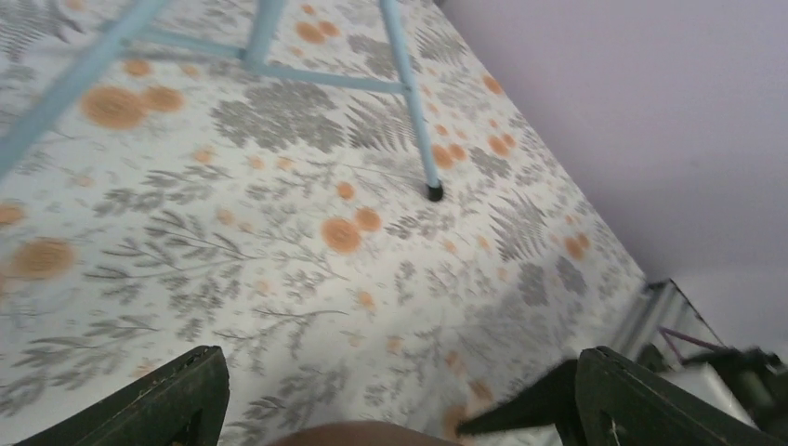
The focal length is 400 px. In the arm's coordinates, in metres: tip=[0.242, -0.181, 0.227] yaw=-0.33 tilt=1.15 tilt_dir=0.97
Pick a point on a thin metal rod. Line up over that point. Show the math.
Thin metal rod: at (99, 55)
Going straight down, the gripper lands: below the picture
Offset right in the picture ≈ -0.135 m
Offset up in the picture ≈ 0.183 m
Picture right, in the arm's axes = (cos(yaw), sin(yaw)) = (cos(-0.33), sin(-0.33)) = (0.946, -0.324)
Picture up, in the arm's axes = (-sin(yaw), cos(yaw)) = (0.324, 0.946)
Move = offset right × picture right + offset up × picture up = -0.135 × (0.946, -0.324) + 0.183 × (0.324, 0.946) = (-0.068, 0.217) m
New position = tip + move = (0.242, -0.181) + (-0.068, 0.217) = (0.174, 0.036) m
Length of the move = √((-0.068)² + 0.217²) = 0.227 m
Already lined up (within 0.02 m)? 0.227 ≥ 0.02, so no
